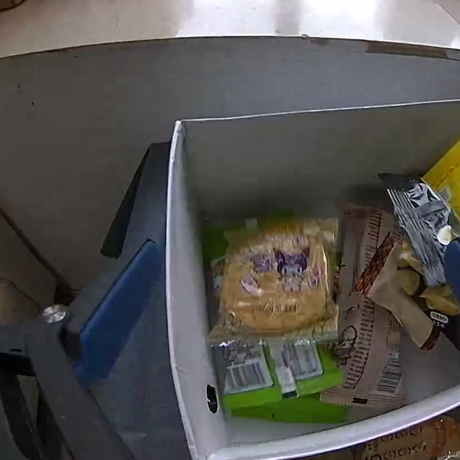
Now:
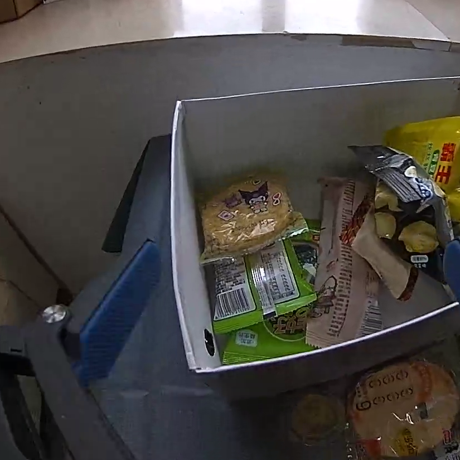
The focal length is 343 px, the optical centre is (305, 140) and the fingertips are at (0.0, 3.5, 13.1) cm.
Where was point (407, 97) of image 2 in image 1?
[443, 120]
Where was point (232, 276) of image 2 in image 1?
[245, 347]
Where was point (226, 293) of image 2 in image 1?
[238, 366]
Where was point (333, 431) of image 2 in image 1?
out of view
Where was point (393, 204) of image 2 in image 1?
[417, 266]
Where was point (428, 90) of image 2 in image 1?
out of view
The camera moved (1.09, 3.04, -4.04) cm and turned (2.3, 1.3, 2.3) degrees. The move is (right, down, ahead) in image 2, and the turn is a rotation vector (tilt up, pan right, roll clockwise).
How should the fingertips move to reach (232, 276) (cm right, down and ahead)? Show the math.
Match in image 1: (245, 347)
Lens distortion: too large to triangulate
Estimated depth ≈ 24.3 cm
Right of the camera ≈ -5.6 cm
Down from the camera ≈ 10.4 cm
Offset = (right, down, depth) − fingertips = (-5.6, 10.4, 24.3) − (0.0, 3.5, 13.1) = (-5.6, 6.9, 11.2) cm
Is that point where the fingertips would close? no
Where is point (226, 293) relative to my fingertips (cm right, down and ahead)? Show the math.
Match in image 1: (238, 366)
Lens distortion: too large to triangulate
Estimated depth ≈ 23.4 cm
Right of the camera ≈ -6.0 cm
Down from the camera ≈ 11.4 cm
Offset = (right, down, depth) − fingertips = (-6.0, 11.4, 23.4) − (0.0, 3.5, 13.1) = (-6.0, 7.9, 10.3) cm
Is that point where the fingertips would close? no
